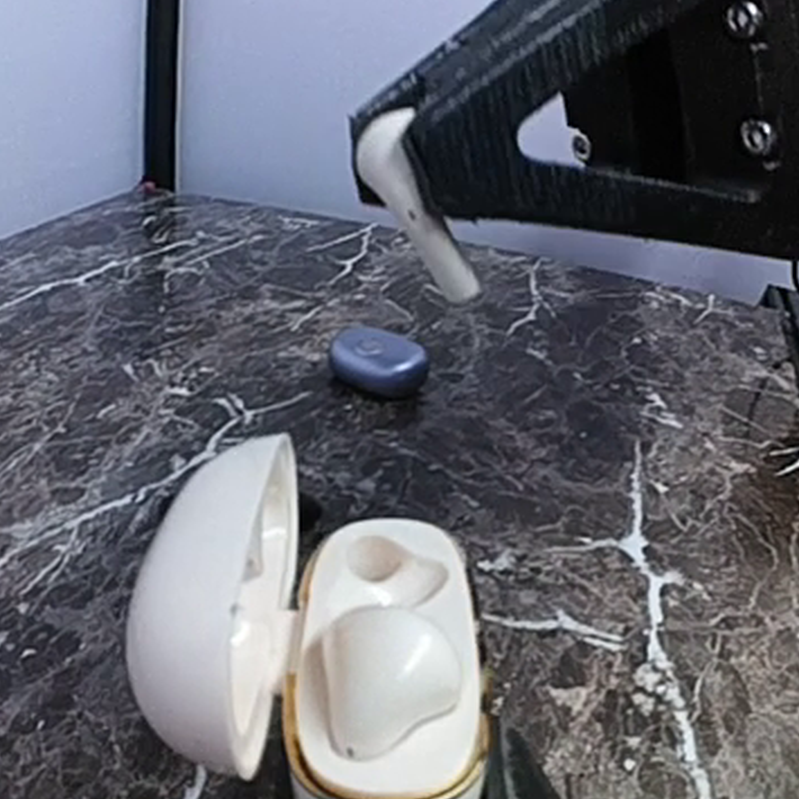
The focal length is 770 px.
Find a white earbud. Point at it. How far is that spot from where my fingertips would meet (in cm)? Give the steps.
Where the fingertips would meet: at (389, 768), depth ≈ 9.2 cm
White earbud: at (415, 221), depth ≈ 11.3 cm
Forward = object depth − fingertip depth = 11.3 − 9.2 = 2.1 cm
Right of the fingertips ≈ 0.4 cm
Down from the fingertips ≈ -7.4 cm
Total distance = √(forward² + right² + down²) = √(2.1² + 0.4² + (-7.4)²) = 7.7 cm
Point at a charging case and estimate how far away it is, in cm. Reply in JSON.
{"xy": [372, 716], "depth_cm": 7.1}
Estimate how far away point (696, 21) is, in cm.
12.0
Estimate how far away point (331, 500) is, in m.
0.364
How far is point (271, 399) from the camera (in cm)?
44.6
